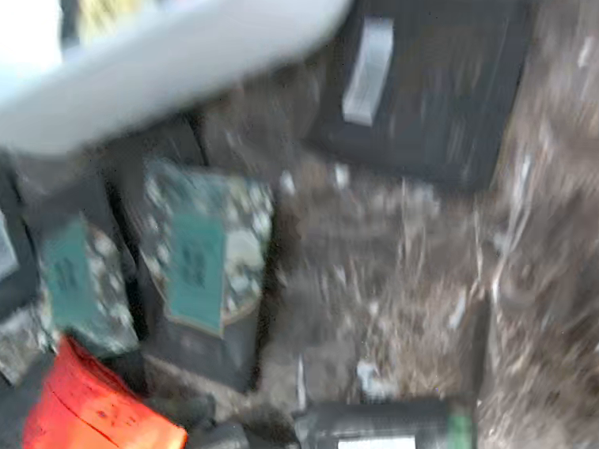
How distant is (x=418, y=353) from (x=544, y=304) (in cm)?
5.5

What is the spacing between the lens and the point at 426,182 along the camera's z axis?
8.41 inches

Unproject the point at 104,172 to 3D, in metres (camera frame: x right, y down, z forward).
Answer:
(-0.092, -0.022, 0.324)

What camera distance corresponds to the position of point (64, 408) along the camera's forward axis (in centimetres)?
29.2

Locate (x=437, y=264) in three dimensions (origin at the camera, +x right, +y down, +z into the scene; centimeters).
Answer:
(5.6, 1.5, 20.9)

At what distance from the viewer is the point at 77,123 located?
0.296 meters

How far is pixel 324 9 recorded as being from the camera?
0.234 meters

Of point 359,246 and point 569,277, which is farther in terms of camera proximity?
point 359,246

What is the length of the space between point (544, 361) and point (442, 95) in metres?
0.107

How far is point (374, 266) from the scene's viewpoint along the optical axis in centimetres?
22.7

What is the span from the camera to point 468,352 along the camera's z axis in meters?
0.196

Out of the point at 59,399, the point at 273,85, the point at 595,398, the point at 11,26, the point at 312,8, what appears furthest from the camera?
the point at 11,26

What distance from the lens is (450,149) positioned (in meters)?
0.209

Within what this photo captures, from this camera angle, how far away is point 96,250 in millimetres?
311

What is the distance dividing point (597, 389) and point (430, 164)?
0.105 metres

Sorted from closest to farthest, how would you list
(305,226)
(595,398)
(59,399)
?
(595,398)
(305,226)
(59,399)

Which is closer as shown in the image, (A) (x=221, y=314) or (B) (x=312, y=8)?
(B) (x=312, y=8)

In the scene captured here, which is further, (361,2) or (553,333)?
(361,2)

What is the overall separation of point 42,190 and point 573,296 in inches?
11.68

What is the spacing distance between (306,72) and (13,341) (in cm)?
22.5

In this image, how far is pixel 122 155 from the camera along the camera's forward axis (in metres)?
0.318

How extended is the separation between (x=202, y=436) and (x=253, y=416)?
0.026m

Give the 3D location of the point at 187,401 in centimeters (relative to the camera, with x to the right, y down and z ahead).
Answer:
(-5.0, 8.1, 27.6)
